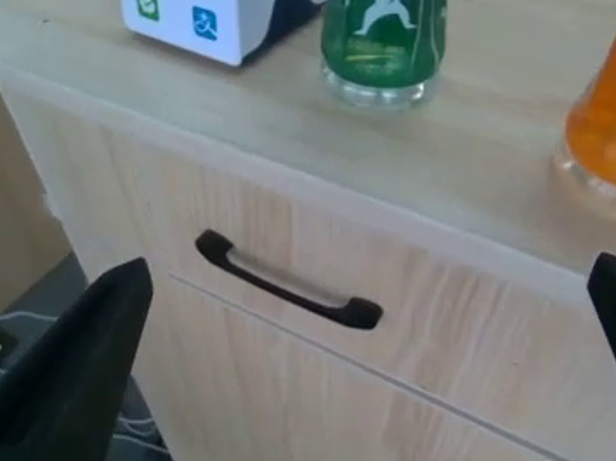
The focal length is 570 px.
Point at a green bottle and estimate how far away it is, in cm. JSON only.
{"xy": [387, 19], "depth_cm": 28.7}
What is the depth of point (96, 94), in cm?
33.5
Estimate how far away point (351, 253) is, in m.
0.303
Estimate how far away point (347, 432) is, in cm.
49.5
